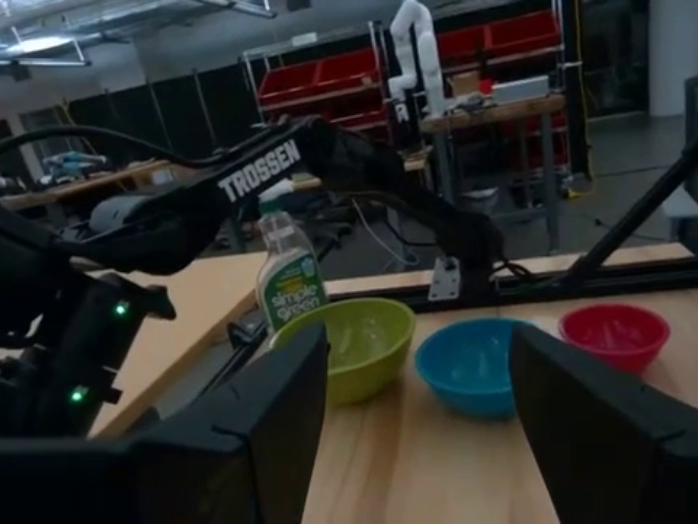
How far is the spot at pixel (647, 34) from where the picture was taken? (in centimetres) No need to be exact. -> Roughly 411 centimetres.
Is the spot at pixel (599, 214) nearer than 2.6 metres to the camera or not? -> No.
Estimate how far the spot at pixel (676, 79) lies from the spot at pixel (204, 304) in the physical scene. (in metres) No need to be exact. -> Roughly 4.96 metres.
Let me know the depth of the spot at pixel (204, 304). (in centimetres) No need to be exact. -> Roughly 91 centimetres.
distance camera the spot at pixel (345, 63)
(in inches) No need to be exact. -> Roughly 142 inches.
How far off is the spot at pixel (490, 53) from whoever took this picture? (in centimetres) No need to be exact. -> Roughly 337 centimetres.
